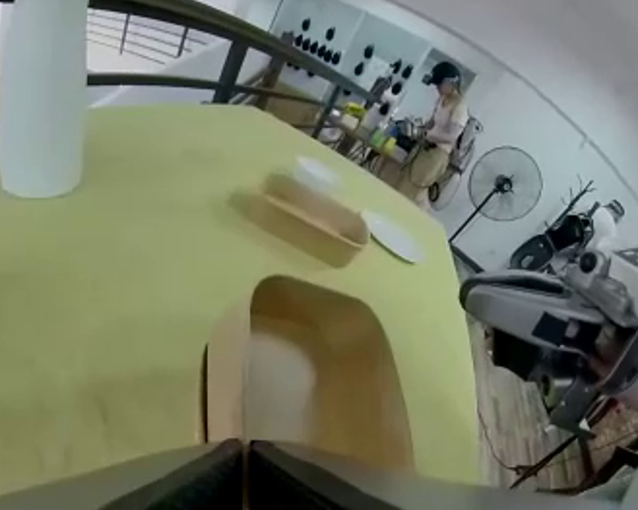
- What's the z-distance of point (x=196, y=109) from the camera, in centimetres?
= 66.8
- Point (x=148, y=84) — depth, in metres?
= 0.678
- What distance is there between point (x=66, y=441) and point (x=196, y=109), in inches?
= 29.8
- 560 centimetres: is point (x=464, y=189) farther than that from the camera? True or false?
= false
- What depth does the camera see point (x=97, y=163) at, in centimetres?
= 30.5
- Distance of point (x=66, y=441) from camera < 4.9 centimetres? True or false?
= false
